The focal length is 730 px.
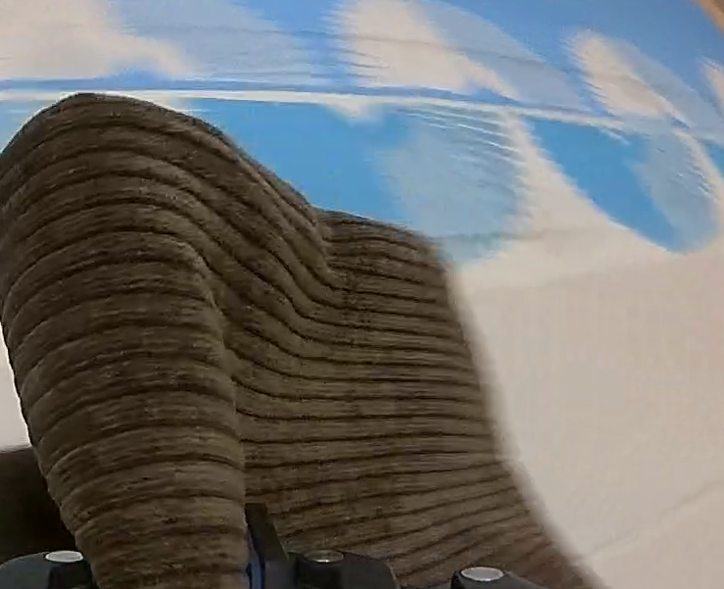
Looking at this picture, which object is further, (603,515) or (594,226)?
(594,226)

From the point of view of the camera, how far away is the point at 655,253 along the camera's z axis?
55.8 centimetres

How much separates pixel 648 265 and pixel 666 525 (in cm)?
21.9

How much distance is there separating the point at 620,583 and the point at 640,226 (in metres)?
0.312

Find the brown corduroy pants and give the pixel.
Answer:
(139, 360)

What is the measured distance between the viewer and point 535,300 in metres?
0.458

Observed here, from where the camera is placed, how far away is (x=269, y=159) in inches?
17.07

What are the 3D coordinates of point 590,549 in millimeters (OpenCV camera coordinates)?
(128, 131, 359)

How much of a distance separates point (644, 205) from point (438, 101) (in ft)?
0.664

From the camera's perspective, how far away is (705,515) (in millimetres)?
414

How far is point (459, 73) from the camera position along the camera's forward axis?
594 millimetres

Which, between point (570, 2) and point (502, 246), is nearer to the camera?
point (502, 246)

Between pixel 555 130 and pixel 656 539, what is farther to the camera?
pixel 555 130

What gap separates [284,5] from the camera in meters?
0.552

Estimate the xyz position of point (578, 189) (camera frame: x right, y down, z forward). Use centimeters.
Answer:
(17.6, -8.4, 56.1)

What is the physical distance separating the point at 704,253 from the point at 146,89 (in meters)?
0.483

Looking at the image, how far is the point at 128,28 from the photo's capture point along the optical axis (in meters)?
0.461

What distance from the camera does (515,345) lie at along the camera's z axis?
42.4 cm
